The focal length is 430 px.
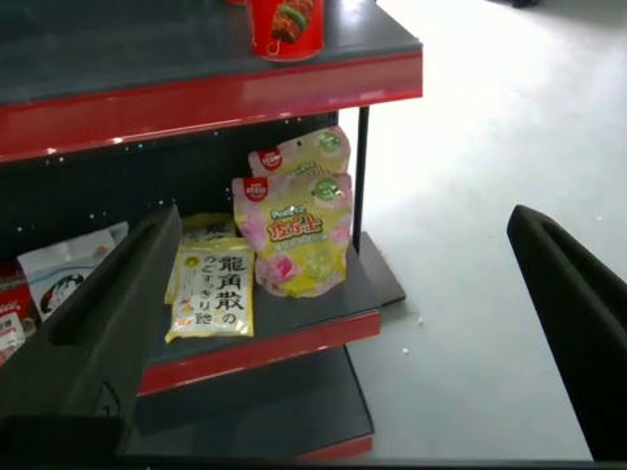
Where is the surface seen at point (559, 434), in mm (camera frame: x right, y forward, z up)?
(671, 1169, -544)

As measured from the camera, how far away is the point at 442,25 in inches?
108.86

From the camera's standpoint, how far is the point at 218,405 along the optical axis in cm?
100.7

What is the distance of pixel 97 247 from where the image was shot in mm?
709

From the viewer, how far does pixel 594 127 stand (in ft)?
6.835

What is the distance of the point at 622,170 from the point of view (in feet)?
6.249

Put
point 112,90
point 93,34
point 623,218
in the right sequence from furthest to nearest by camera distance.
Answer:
point 623,218 → point 93,34 → point 112,90

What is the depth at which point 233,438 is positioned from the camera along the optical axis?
0.961 meters

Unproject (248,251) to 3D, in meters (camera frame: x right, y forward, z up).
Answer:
(-0.114, 0.754, -0.029)

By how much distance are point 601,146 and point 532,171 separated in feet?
1.373

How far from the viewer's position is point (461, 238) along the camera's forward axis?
5.328 ft

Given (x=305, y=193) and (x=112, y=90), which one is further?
(x=305, y=193)

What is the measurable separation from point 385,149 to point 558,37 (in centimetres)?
166.4

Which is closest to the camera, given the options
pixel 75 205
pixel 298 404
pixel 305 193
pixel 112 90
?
pixel 112 90

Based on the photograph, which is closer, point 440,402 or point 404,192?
point 440,402

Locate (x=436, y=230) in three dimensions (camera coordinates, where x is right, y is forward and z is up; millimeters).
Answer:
(473, 1646, 18)

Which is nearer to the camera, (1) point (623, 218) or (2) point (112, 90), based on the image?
(2) point (112, 90)

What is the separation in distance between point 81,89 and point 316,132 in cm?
37.2

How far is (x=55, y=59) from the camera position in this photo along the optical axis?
381mm

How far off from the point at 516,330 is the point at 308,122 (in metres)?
1.025

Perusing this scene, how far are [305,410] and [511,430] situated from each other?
60.0 cm

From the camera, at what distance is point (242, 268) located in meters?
0.726

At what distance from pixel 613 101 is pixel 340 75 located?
247.5cm
